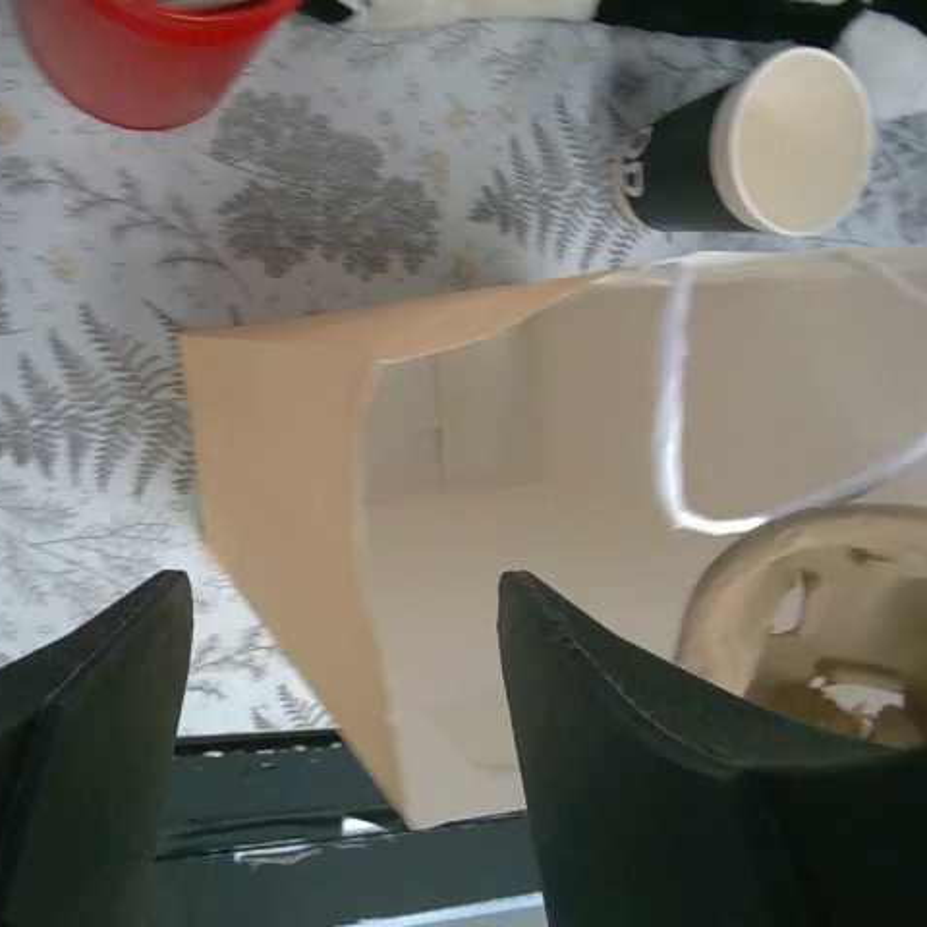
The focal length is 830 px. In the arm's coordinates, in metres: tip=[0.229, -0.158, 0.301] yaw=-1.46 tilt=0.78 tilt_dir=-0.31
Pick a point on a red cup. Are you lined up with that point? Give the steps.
Red cup: pixel (143, 62)
Spot straight below the gripper: (138, 414)
Gap right in the picture ≈ -0.005 m
Gap up in the picture ≈ 0.139 m
Picture right, in the arm's axes = (cos(yaw), sin(yaw)) = (cos(-1.46), sin(-1.46)) = (0.111, -0.994)
Picture up, in the arm's axes = (-sin(yaw), cos(yaw)) = (0.994, 0.111)
Move = gap right × picture right + gap up × picture up = -0.005 × (0.111, -0.994) + 0.139 × (0.994, 0.111) = (0.138, 0.020) m
Target = tip + move = (0.229, -0.158) + (0.138, 0.020) = (0.367, -0.138) m
Distance to move = √(0.138² + 0.020²) = 0.139 m
Lined up (within 0.02 m)? 0.139 ≥ 0.02, so no
